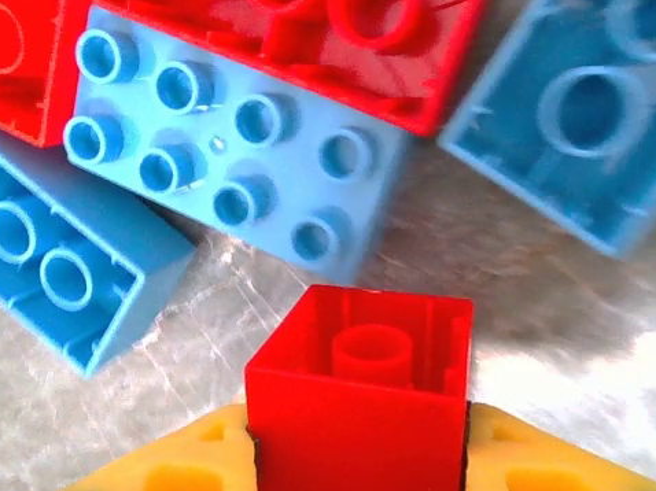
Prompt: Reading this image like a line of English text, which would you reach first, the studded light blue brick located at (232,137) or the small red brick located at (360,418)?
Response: the studded light blue brick

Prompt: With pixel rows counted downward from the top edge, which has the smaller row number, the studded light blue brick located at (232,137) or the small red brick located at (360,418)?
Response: the studded light blue brick

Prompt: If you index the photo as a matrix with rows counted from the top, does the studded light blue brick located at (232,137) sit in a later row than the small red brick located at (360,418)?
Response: no

